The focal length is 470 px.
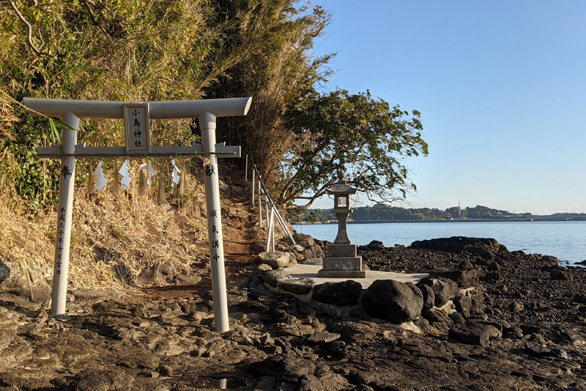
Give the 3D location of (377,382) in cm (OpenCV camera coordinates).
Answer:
(68, 150, 379)

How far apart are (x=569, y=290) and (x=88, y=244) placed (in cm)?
1058

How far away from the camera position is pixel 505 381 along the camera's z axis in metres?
4.30

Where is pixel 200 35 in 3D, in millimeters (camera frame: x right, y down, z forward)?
(-2112, -3640, 10773)

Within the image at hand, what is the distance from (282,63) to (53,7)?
700 cm

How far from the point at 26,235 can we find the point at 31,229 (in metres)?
0.18

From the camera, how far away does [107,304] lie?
602 centimetres

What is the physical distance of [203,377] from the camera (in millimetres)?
3881

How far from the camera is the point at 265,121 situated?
12625 millimetres

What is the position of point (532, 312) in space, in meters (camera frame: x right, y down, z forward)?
(4.21, 2.04, 8.30)

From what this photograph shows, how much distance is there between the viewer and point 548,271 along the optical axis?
13906 millimetres

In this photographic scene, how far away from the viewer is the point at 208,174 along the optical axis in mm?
5531

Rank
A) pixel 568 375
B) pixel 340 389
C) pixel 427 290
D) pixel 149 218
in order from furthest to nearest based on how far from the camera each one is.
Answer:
1. pixel 149 218
2. pixel 427 290
3. pixel 568 375
4. pixel 340 389

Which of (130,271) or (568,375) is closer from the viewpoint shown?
(568,375)

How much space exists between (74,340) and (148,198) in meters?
5.05

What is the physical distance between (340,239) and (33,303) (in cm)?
469

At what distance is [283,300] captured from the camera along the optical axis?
6.86 meters

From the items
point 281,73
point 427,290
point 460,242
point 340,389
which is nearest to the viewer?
point 340,389

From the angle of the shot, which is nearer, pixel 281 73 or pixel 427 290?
pixel 427 290

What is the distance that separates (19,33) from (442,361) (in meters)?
6.06

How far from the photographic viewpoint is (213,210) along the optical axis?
5.52 m

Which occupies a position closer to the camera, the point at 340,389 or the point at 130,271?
the point at 340,389

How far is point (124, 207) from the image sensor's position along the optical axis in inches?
334
